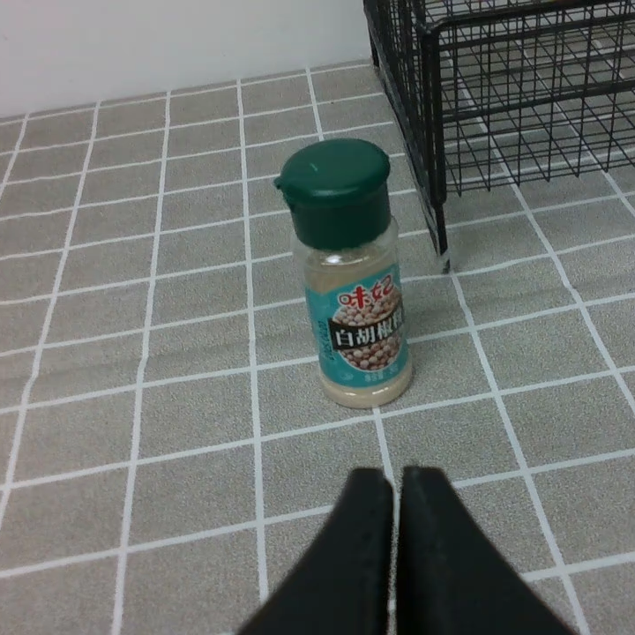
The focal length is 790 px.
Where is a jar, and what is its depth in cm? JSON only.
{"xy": [330, 182], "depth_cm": 25.3}
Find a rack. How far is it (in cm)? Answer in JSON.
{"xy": [511, 80], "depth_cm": 50.5}
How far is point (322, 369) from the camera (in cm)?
31.7
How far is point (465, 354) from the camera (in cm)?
33.2
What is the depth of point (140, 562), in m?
0.28
